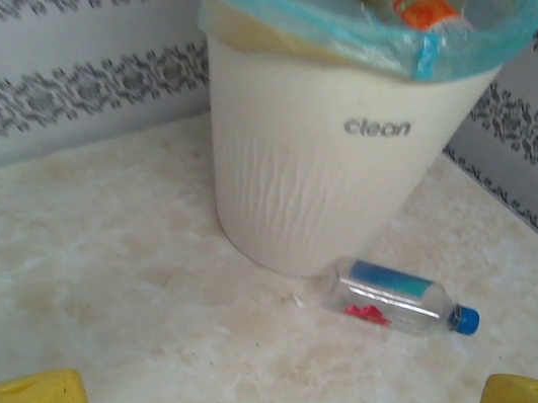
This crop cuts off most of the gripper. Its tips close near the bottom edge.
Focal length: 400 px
(1) In the direction the fingers point, how far is the off-white bin located at 317,172 ahead of the jaws? No need to be exact.
Solution: approximately 25 centimetres
(2) Is the off-white bin located at 317,172 right of the gripper or left of it?
Solution: right
(3) What is the depth value of the blue cap located at 463,320? No need to be exact.
Solution: approximately 43 centimetres
(4) is the blue cap located at 463,320 more right than the gripper fingers
Solution: yes
